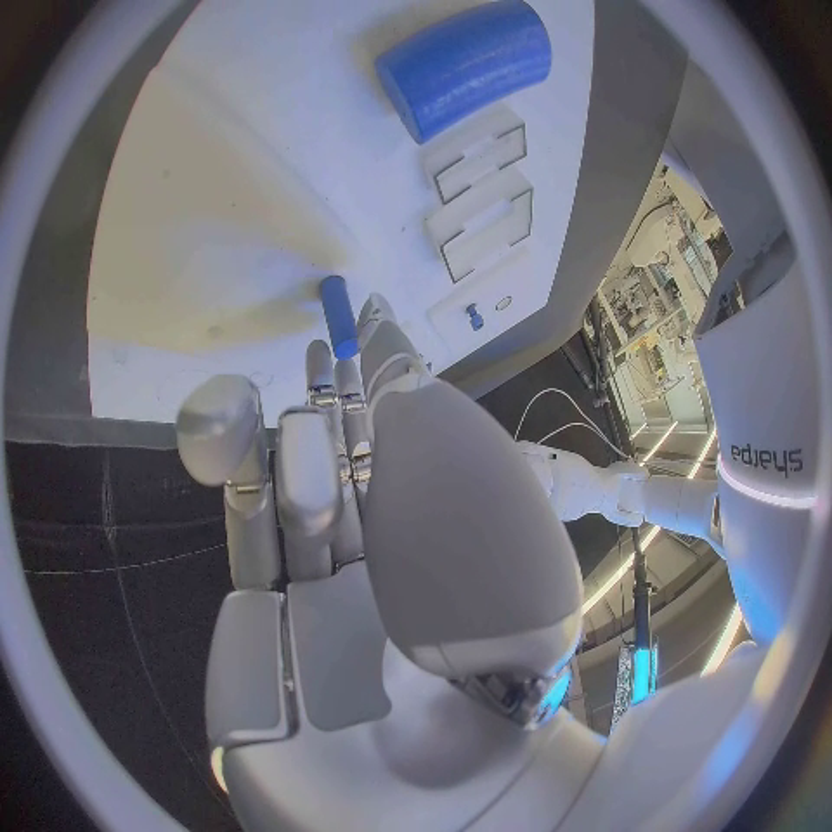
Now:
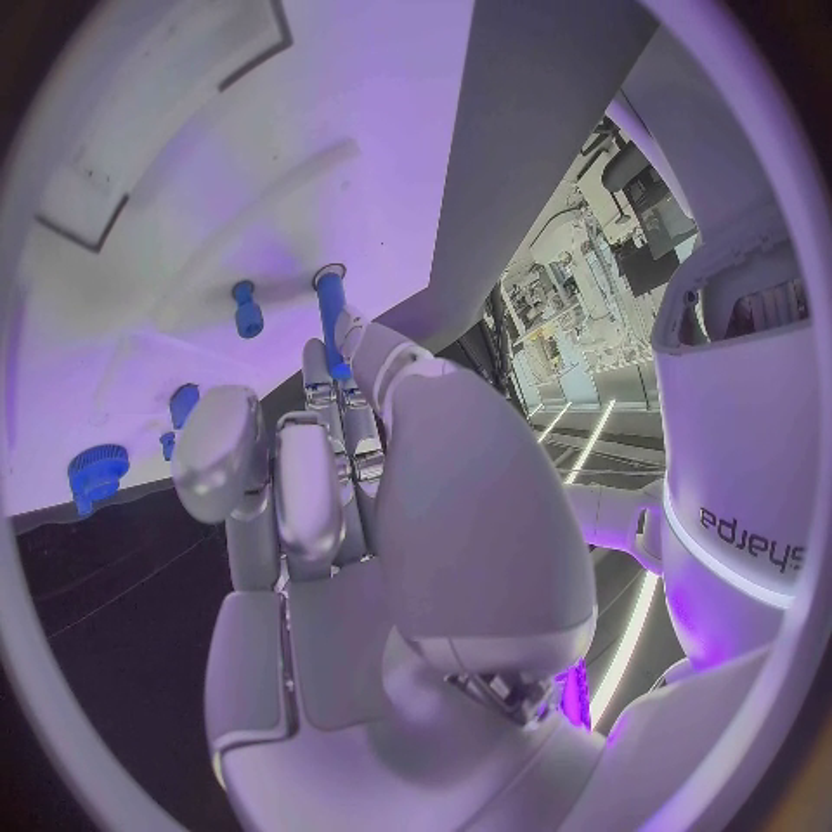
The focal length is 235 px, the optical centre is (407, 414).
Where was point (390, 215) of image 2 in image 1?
[535, 271]
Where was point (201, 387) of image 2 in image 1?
[421, 358]
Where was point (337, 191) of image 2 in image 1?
[517, 264]
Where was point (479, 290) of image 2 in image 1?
[583, 299]
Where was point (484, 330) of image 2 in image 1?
[585, 340]
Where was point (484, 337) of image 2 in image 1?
[586, 347]
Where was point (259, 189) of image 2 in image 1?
[493, 265]
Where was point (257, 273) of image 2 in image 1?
[478, 299]
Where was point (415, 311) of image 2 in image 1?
[536, 322]
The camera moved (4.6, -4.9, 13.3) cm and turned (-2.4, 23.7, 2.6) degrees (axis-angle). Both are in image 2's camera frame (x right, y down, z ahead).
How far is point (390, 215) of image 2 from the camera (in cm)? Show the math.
In image 1: (535, 271)
Lens distortion: too large to triangulate
Depth ≈ 11.7 cm
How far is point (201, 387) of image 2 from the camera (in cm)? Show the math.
In image 1: (421, 358)
Lens distortion: too large to triangulate
Depth ≈ 13.0 cm
